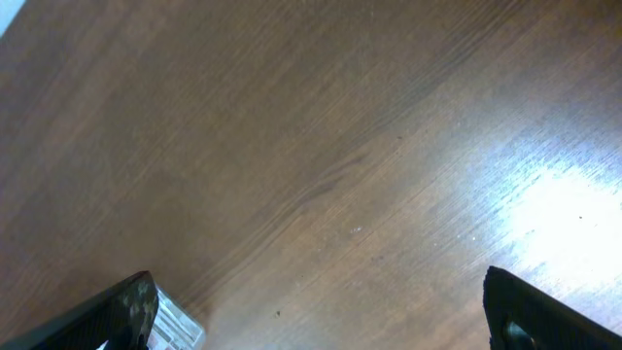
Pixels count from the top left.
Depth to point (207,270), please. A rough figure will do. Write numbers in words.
four hundred eleven millimetres

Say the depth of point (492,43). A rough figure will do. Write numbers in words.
three hundred thirty-six millimetres

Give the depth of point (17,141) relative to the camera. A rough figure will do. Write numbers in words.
four hundred eleven millimetres

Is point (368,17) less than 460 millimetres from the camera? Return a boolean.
true

